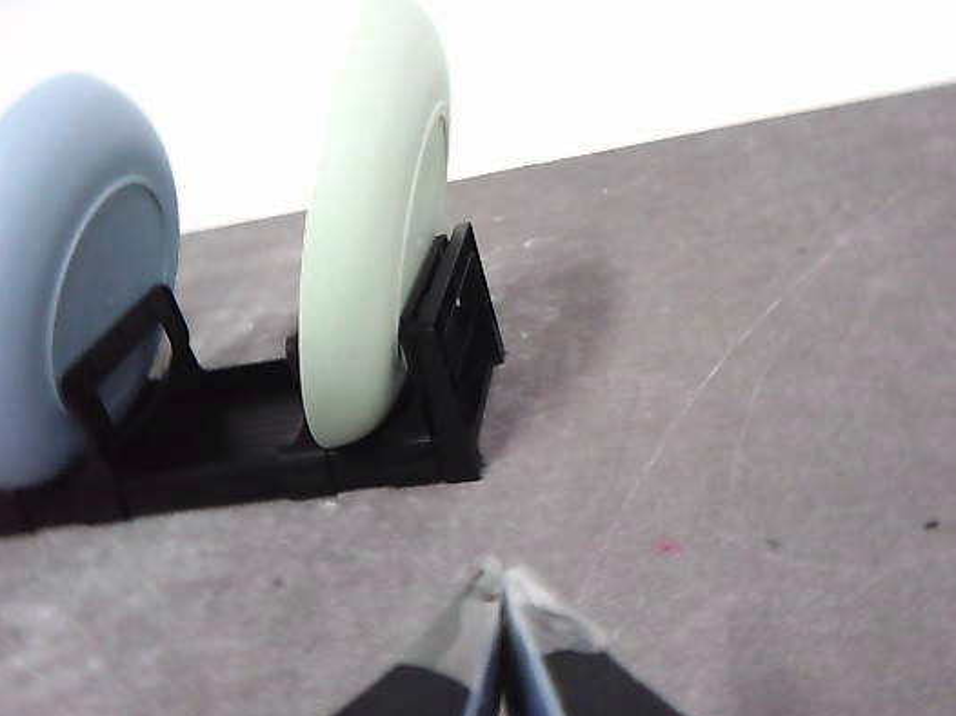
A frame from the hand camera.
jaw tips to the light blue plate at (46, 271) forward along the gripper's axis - 0.216 m
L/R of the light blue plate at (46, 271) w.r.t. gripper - left
